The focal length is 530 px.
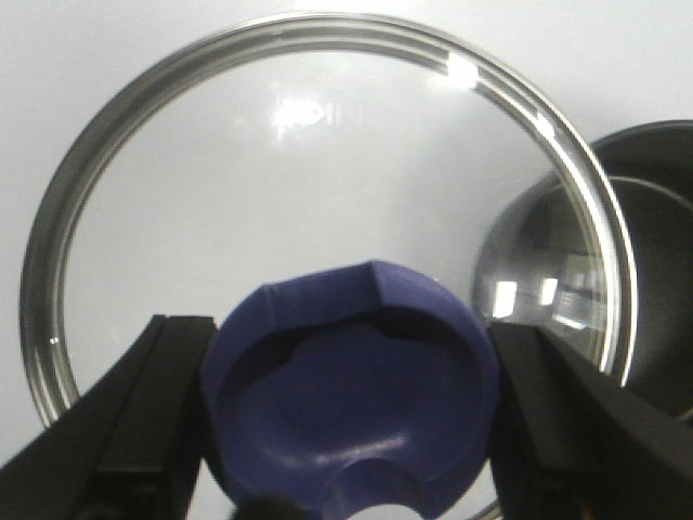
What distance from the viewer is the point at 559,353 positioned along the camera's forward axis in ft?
0.307

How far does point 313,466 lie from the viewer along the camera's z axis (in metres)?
0.095

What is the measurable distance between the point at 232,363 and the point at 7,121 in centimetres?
33.7

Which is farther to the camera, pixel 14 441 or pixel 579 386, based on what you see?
pixel 14 441

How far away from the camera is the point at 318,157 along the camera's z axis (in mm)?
327

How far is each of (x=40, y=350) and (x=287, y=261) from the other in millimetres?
179

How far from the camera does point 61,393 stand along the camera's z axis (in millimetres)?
154

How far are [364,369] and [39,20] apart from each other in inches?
14.14

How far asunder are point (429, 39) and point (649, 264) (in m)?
0.224

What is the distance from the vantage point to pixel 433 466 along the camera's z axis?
0.304 feet

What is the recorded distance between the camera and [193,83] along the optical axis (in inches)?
6.37

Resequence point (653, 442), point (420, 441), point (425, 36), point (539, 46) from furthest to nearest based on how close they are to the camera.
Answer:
point (539, 46) → point (425, 36) → point (420, 441) → point (653, 442)

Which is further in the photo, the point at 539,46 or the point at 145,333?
the point at 539,46

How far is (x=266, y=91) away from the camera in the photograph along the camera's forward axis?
1.089 feet

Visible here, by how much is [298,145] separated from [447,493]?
0.260 meters

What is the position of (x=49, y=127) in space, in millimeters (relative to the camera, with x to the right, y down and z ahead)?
(-189, -69, 340)

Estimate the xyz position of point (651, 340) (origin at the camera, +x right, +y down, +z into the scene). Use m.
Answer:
(0.176, 0.061, 0.311)

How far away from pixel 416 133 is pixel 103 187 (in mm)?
198

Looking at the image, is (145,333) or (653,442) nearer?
(653,442)

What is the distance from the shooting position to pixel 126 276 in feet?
1.083

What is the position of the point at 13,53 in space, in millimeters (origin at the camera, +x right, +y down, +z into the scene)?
(-215, -117, 345)

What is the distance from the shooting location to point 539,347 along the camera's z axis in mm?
102

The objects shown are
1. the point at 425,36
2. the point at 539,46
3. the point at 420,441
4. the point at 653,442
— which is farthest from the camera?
the point at 539,46
